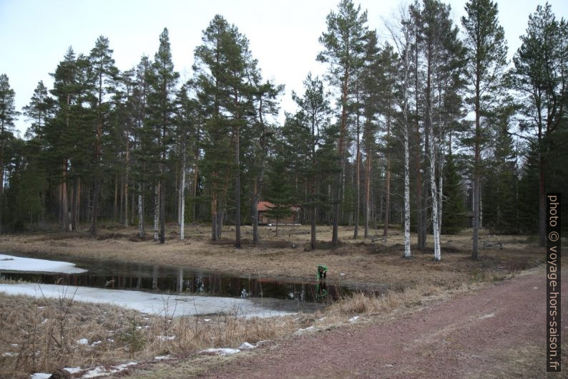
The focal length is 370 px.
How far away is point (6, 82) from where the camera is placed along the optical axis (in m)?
40.5

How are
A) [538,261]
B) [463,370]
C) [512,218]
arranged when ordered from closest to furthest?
[463,370] < [538,261] < [512,218]

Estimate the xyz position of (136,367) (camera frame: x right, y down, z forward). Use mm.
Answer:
(-1981, 2390, 5039)

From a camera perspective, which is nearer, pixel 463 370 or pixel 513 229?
pixel 463 370

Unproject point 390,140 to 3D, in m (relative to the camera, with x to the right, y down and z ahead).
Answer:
(6.77, -3.08, 23.67)

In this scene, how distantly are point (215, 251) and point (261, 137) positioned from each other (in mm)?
9525

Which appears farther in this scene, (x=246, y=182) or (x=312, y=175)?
(x=246, y=182)

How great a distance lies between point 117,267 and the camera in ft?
72.3

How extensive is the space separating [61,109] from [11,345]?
39739 mm

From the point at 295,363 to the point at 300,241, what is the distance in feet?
86.9

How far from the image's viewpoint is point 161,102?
31094 millimetres

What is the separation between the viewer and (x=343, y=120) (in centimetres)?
2533

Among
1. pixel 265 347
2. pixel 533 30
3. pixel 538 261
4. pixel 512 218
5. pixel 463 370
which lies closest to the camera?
pixel 463 370

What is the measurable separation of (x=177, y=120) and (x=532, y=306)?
28226 mm

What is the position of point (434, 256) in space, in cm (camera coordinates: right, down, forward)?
(803, 355, 1994)

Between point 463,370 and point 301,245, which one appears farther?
point 301,245

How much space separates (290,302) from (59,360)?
861cm

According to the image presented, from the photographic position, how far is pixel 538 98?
969 inches

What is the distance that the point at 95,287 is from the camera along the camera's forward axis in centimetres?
1512

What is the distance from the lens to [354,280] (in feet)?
56.3

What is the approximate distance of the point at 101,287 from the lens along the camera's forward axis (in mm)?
15305

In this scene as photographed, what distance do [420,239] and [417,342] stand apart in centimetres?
1819

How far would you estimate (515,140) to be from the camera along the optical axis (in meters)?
26.3
